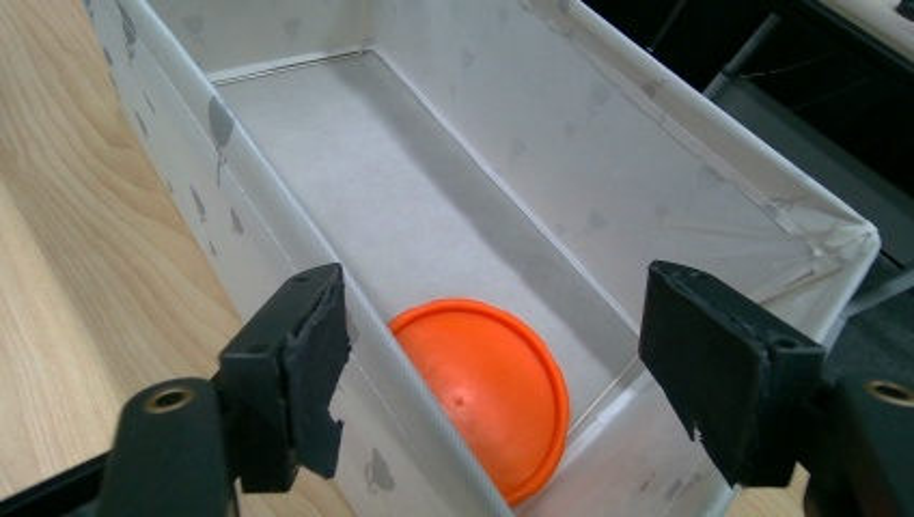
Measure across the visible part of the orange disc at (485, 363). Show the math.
Real size: about 13.9 cm
Opposite edges: (443, 301), (555, 466)
Size in pixels = sqrt((555 - 443)^2 + (466 - 301)^2) = 199 px
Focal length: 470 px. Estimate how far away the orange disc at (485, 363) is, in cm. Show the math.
Depth = focal length * real size / size in pixels = 470 * 13.9 / 199 = 32.8 cm
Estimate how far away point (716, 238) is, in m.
0.335
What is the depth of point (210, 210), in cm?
24.9
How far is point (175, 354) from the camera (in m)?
0.309
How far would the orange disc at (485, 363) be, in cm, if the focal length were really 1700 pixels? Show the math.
Depth = focal length * real size / size in pixels = 1700 * 13.9 / 199 = 118.7 cm
